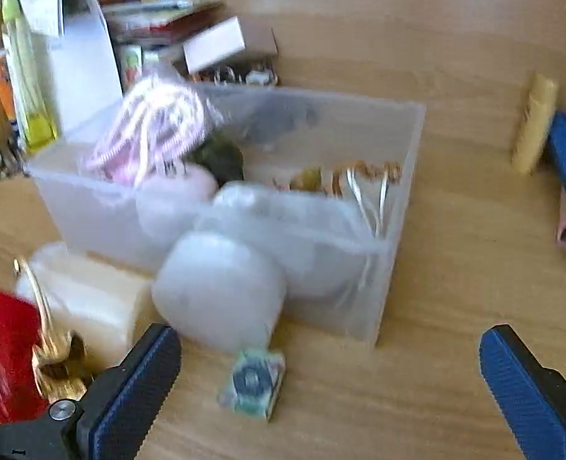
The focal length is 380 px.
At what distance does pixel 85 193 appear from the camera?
21.4 centimetres

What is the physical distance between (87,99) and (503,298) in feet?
1.451

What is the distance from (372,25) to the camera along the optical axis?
34.2 cm

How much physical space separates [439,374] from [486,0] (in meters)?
0.330

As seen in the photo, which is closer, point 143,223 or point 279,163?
point 143,223

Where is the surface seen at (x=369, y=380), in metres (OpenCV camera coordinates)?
(0.043, 0.078, 0.185)

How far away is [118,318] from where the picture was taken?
162 mm

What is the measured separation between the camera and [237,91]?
307mm

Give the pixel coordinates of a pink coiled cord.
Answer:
(154,126)

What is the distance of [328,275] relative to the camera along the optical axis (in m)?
0.177

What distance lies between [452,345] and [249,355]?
0.370ft

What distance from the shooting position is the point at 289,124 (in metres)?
0.310

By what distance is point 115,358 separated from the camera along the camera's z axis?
0.160 m

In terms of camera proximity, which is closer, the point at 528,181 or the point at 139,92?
the point at 139,92

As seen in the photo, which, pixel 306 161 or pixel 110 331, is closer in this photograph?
pixel 110 331

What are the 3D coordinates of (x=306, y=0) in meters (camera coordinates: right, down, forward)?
(0.018, -0.239, 0.350)

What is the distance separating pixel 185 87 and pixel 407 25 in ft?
0.729

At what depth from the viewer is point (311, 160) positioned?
324 mm
